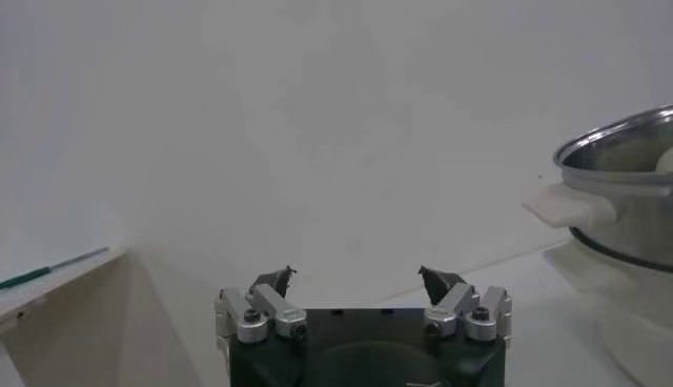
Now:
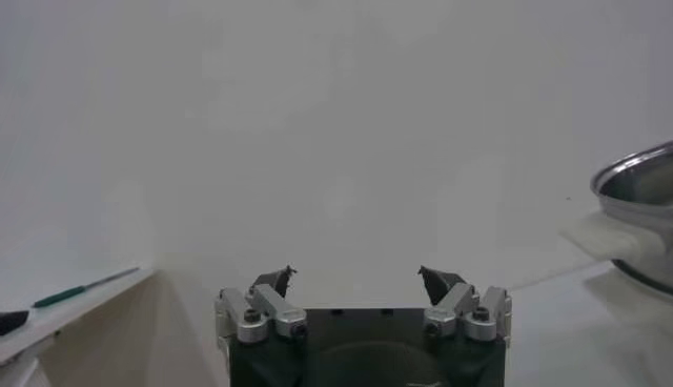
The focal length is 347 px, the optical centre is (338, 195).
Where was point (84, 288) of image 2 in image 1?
[50, 269]
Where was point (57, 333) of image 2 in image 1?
[20, 315]
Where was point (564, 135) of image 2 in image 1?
[535, 113]
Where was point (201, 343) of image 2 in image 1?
[174, 323]
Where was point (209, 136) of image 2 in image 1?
[178, 111]
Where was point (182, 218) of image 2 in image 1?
[152, 196]
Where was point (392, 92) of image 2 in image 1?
[366, 67]
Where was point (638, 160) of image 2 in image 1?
[601, 134]
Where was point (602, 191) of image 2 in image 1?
[564, 162]
